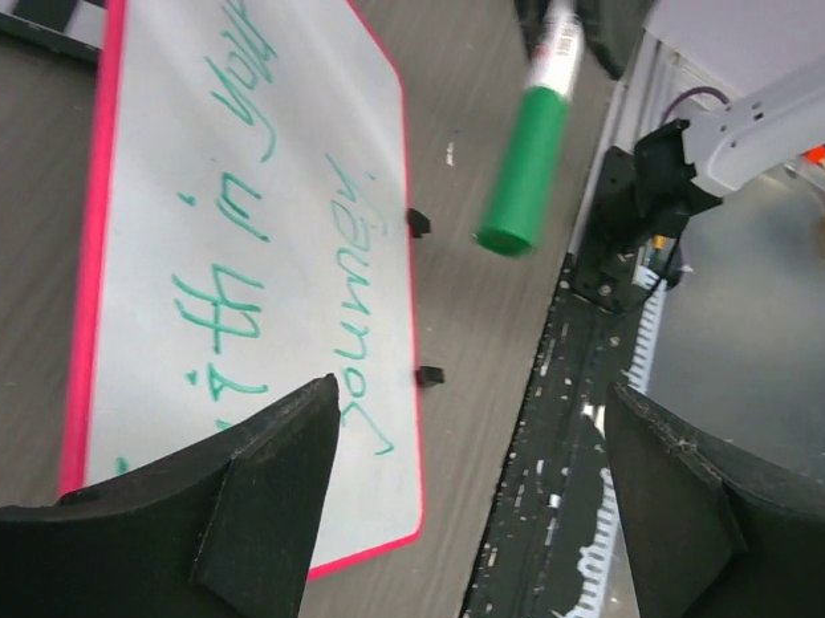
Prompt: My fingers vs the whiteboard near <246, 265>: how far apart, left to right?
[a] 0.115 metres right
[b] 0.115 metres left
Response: b

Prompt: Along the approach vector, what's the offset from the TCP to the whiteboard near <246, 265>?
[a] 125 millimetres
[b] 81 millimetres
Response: a

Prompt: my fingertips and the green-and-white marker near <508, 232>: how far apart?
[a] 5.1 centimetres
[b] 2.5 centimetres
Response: a

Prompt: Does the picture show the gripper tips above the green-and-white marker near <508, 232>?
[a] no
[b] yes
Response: a

